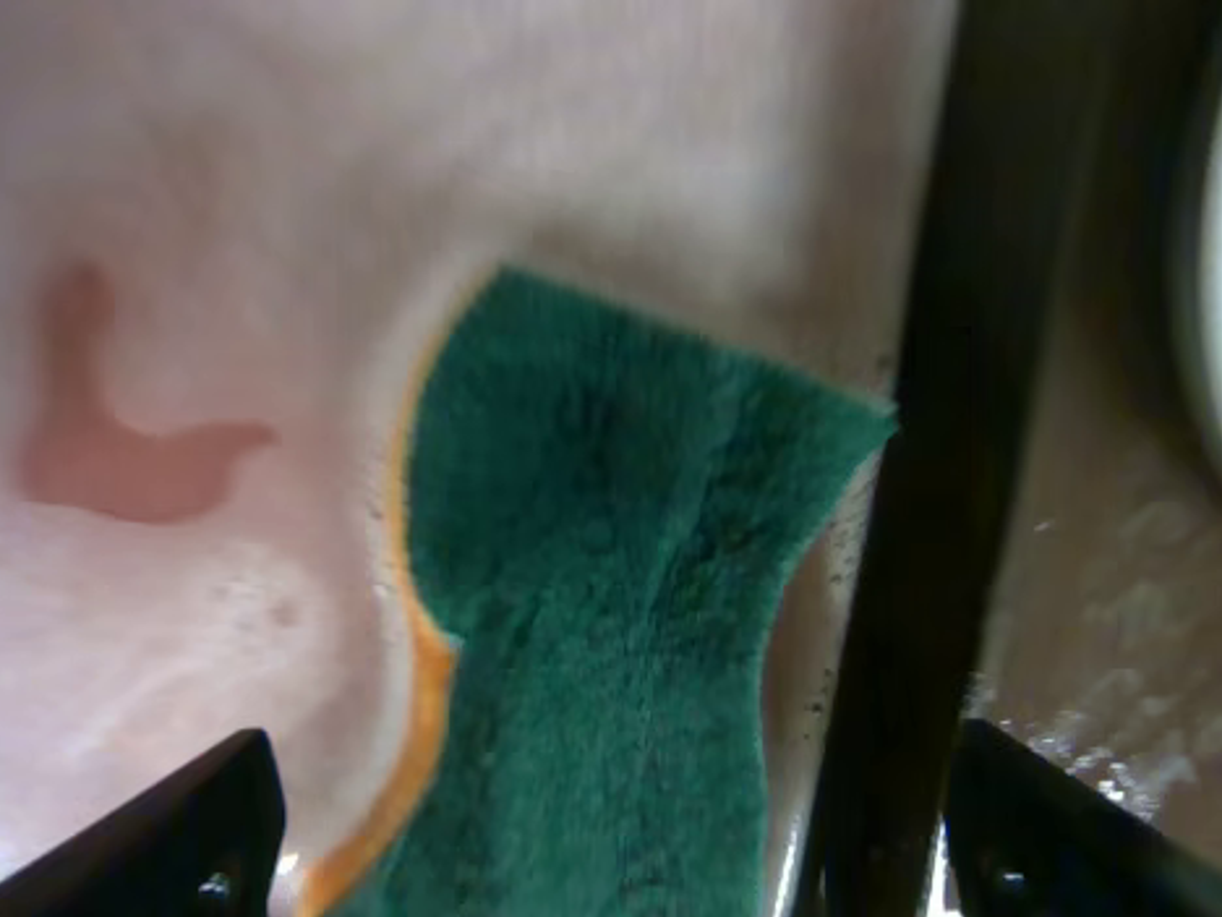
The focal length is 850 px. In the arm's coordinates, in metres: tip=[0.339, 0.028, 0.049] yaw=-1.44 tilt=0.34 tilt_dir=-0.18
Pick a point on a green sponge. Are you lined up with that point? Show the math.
Green sponge: at (617, 602)
Where the gripper would land: (591, 685)
Error right in the image ≈ 0.004 m
Error up in the image ≈ 0.013 m
Image right, in the arm's axes = (cos(yaw), sin(yaw)) = (cos(-1.44), sin(-1.44)) = (0.130, -0.991)
Image up, in the arm's axes = (-sin(yaw), cos(yaw)) = (0.991, 0.130)
Move = error right × image right + error up × image up = 0.004 × (0.130, -0.991) + 0.013 × (0.991, 0.130) = (0.013, -0.002) m
New position = tip + move = (0.339, 0.028) + (0.013, -0.002) = (0.352, 0.026) m
Length of the move = √(0.013² + (-0.002)²) = 0.013 m
Lined up (within 0.02 m)? 0.013 < 0.02, so yes
